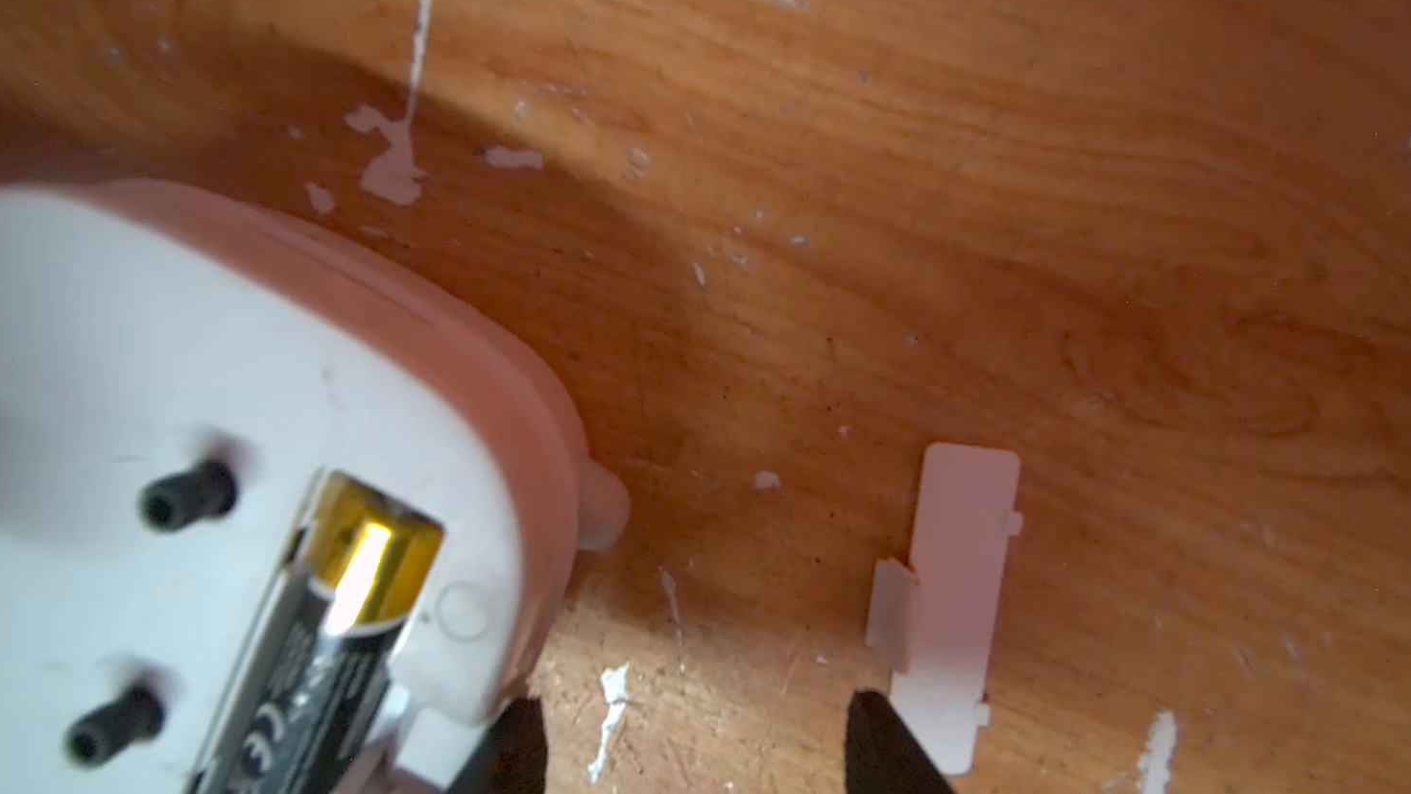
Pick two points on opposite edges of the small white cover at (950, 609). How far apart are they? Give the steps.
Physical span ≈ 2.4 cm
Edge pixels: (872, 596), (998, 617)
Apparent span = sqrt((998 - 872)^2 + (617 - 596)^2) = 128 px
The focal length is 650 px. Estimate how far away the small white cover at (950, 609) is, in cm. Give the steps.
Depth = focal length * physical span / apparent span = 650 * 2.4 / 128 = 12.2 cm
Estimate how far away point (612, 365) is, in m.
0.116
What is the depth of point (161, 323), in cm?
7.7
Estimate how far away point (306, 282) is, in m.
0.081
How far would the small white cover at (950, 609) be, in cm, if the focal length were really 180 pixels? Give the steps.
Depth = focal length * physical span / apparent span = 180 * 2.4 / 128 = 3.4 cm
